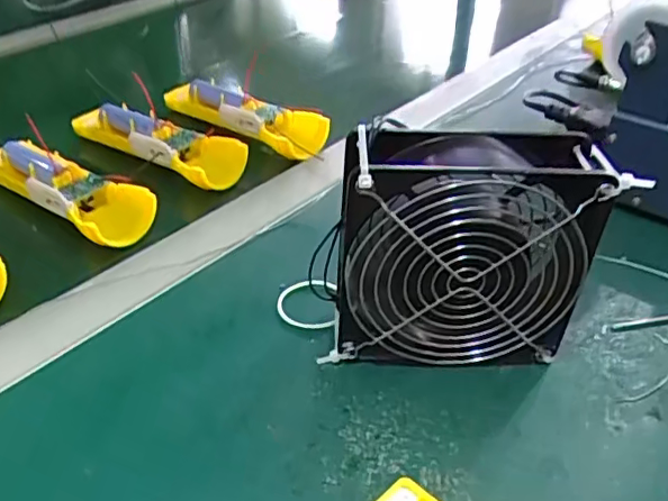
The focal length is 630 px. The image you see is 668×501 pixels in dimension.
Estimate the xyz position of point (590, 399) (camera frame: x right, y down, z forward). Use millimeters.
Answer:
(134, 78, 328)

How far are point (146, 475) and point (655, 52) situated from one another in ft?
1.234

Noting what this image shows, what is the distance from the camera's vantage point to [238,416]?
0.319 metres

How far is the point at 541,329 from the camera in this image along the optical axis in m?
0.326

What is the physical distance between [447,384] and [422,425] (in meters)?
0.033

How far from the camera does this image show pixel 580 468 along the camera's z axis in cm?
30.0

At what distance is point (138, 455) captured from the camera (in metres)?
0.300

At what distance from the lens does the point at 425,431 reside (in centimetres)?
31.1

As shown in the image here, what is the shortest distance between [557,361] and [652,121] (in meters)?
0.185

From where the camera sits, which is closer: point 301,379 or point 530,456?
point 530,456

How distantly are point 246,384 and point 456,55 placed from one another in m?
0.486

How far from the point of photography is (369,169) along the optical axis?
0.268 m

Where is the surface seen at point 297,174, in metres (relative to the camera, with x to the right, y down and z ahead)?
(-0.028, -0.059, 0.485)

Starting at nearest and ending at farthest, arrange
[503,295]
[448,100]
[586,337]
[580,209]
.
1. [580,209]
2. [503,295]
3. [586,337]
4. [448,100]

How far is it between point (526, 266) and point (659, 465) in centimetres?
11.4

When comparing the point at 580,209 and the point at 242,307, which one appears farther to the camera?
the point at 242,307

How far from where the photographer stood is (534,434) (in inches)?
12.31

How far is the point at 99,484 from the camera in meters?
0.287

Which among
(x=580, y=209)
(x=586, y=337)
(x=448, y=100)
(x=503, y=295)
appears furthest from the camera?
(x=448, y=100)

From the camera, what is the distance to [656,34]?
1.266 ft

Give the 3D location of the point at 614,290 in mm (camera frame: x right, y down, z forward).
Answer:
(175, 25, 390)

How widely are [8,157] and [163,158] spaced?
0.113 metres

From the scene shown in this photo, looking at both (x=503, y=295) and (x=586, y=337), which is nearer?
(x=503, y=295)
